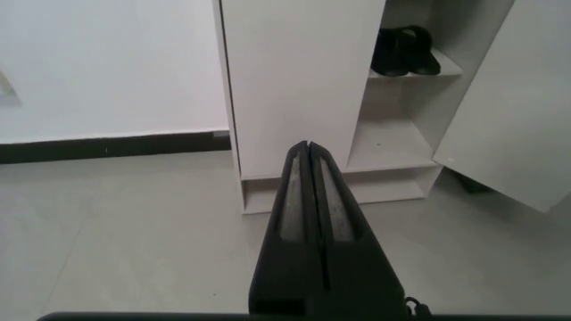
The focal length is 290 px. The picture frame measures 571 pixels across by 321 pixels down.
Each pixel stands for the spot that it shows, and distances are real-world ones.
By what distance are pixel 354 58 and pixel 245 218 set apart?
0.52 m

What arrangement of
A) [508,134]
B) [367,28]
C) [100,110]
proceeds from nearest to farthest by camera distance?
[367,28], [508,134], [100,110]

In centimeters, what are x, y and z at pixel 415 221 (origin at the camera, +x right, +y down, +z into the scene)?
(38.2, 16.8, 85.5)

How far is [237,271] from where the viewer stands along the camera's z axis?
730 millimetres

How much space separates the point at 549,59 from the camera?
0.53 metres

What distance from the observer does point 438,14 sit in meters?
0.74

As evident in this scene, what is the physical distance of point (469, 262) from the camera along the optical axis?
777mm

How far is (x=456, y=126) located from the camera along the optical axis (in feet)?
2.28

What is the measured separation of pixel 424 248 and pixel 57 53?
1082mm

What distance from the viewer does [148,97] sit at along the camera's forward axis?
0.85m

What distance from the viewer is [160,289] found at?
2.267 ft

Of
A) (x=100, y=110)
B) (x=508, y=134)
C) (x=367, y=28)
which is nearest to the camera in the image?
(x=367, y=28)

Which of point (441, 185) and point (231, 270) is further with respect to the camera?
point (441, 185)

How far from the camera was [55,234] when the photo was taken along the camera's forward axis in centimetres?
77.8

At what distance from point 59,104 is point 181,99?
338mm

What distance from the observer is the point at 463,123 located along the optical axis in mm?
682

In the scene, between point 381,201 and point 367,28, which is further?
point 381,201

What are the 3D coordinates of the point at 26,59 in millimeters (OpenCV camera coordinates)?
(-650, -264, 736)

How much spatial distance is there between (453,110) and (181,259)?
769 mm

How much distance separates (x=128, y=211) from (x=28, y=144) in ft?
1.31

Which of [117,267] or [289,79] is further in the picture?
[117,267]

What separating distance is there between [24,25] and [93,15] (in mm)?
158

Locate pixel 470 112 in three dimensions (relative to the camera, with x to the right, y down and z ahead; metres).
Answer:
(0.421, -0.116, 0.660)
